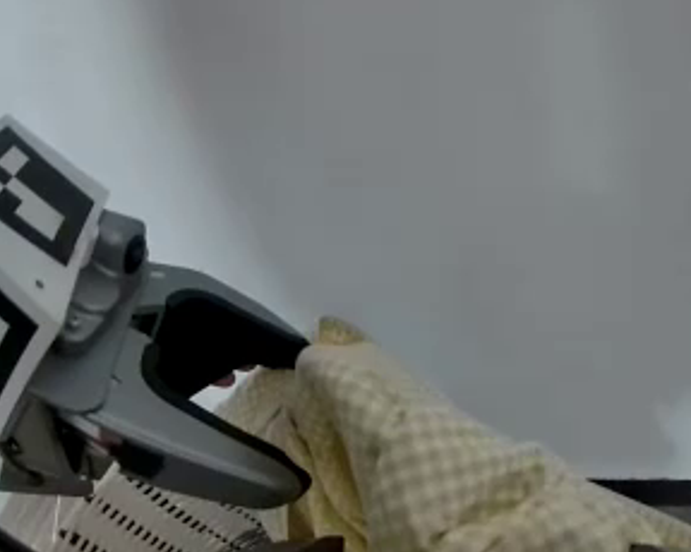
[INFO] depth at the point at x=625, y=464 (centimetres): 27.6
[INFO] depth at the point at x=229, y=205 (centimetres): 35.0
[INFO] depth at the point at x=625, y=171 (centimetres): 18.1
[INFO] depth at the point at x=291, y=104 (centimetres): 27.4
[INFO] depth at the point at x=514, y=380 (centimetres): 29.5
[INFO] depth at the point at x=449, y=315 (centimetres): 29.6
